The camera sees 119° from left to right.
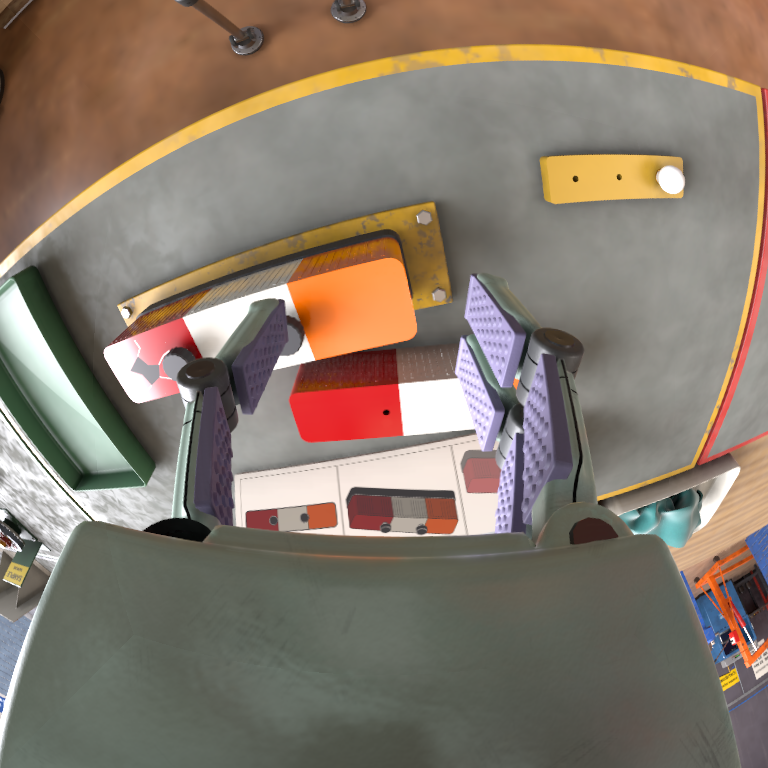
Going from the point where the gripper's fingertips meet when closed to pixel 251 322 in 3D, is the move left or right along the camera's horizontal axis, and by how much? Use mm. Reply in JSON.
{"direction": "left", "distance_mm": 41}

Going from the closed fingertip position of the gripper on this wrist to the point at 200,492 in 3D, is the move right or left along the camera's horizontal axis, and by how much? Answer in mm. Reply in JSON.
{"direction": "left", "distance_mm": 31}

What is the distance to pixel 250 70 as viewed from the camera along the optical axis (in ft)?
2.431

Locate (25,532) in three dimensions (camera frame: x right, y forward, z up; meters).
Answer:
(-1.042, 0.652, -0.432)

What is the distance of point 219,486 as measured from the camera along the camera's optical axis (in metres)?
0.068

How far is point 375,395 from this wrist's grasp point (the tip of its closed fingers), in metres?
0.180

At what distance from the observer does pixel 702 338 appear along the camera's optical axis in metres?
0.338

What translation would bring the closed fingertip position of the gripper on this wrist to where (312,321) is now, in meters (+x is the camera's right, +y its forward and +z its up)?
(-0.043, 0.106, 0.025)

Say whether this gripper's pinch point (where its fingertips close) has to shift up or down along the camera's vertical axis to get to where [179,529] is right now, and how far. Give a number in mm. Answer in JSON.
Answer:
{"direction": "down", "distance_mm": 40}

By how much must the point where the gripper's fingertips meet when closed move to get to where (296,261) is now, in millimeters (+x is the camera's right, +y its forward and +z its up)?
(-63, 135, 77)

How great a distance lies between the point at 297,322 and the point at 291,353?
20 mm

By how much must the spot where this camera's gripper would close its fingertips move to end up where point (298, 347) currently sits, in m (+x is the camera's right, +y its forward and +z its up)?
(-0.050, 0.097, 0.007)

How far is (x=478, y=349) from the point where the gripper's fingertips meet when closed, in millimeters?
39

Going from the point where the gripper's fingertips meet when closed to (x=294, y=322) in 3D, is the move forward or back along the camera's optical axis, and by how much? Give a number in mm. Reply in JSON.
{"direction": "forward", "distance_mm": 92}

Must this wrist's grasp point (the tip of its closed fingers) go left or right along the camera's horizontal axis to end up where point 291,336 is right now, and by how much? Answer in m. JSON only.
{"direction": "left", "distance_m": 0.053}

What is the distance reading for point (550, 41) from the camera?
0.675 m

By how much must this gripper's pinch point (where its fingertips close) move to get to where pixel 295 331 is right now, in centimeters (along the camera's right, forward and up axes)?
(-5.0, 9.0, 1.7)

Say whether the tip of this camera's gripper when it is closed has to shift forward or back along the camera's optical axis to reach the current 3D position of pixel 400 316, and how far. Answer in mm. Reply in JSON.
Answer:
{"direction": "forward", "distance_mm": 105}
